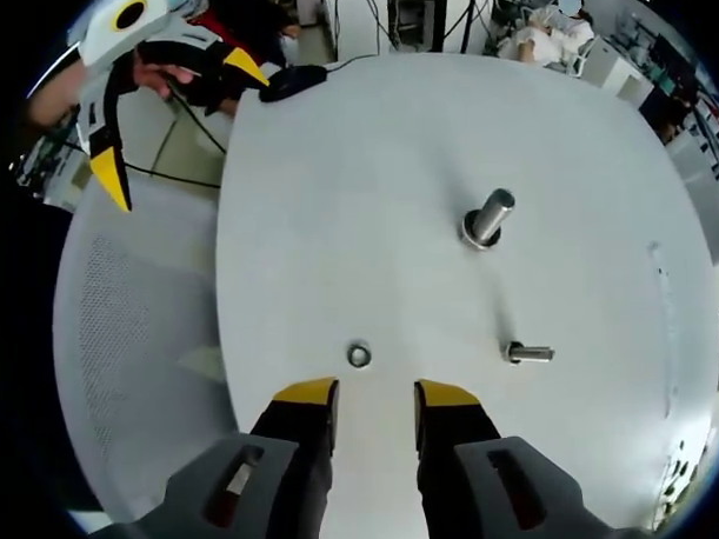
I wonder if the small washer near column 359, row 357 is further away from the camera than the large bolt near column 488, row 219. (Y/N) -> Y
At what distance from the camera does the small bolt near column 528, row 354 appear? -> 139 mm
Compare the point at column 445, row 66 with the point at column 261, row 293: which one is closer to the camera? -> The point at column 261, row 293
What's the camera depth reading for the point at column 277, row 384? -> 188 mm
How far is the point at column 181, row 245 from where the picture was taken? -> 221 mm
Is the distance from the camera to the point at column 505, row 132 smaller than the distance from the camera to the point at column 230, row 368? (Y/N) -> N
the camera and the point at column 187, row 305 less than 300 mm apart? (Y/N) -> Y
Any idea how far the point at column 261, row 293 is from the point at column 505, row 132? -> 335 mm
